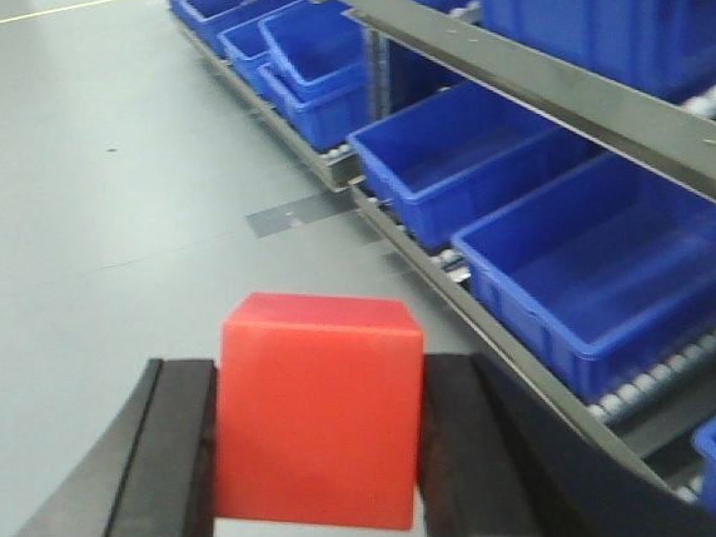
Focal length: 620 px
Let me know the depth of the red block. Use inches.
4.1
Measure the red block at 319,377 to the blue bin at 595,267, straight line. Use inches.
48.3
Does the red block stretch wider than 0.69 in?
Yes.
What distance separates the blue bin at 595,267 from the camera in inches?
47.4
